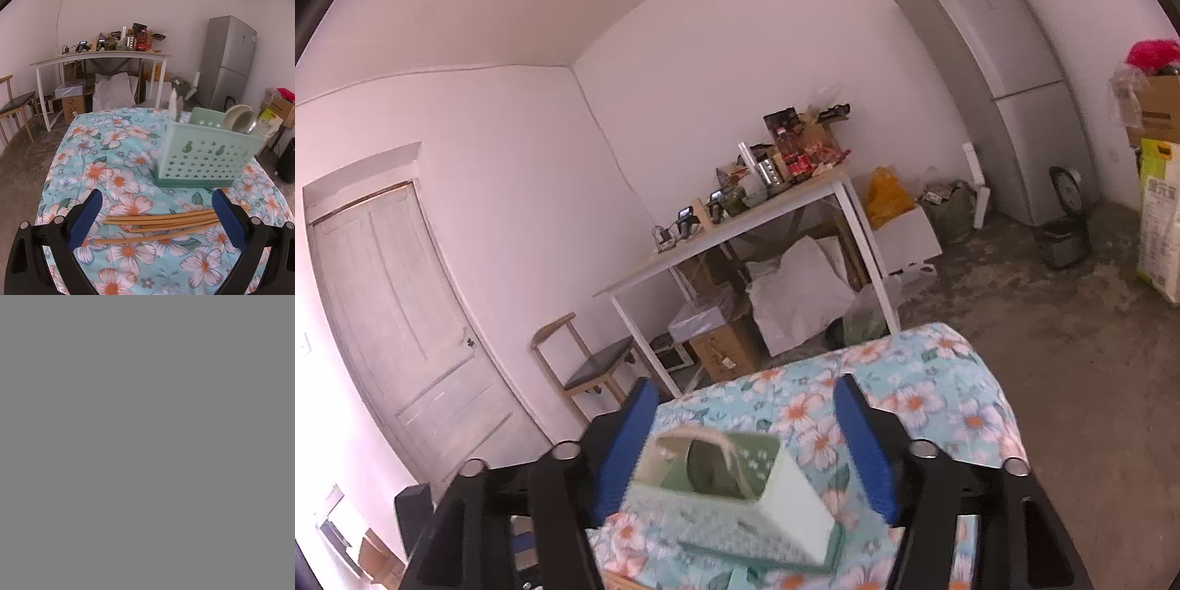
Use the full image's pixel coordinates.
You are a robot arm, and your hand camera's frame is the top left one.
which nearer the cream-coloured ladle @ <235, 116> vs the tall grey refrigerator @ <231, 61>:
the cream-coloured ladle
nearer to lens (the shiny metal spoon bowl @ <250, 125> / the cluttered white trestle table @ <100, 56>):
the shiny metal spoon bowl
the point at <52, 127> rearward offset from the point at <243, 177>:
973mm
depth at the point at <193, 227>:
192mm
